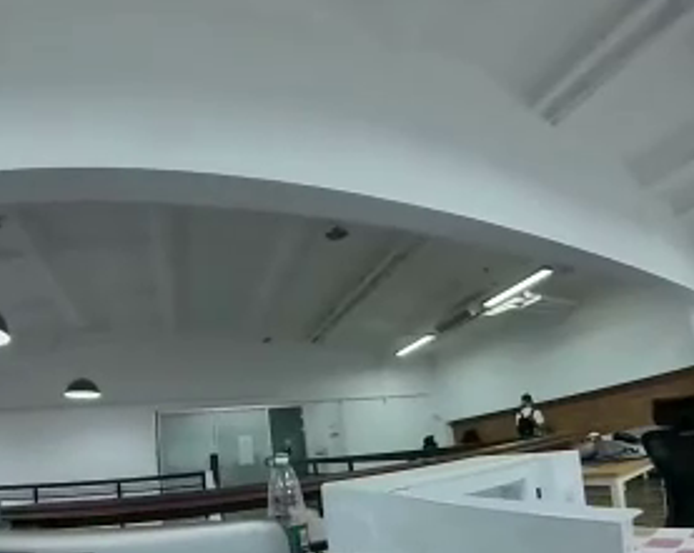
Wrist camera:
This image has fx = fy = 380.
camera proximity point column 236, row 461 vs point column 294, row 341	Point column 236, row 461
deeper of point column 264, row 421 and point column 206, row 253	Point column 264, row 421
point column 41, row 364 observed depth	4.41 m
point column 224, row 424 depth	5.17 m
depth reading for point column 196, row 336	5.47 m
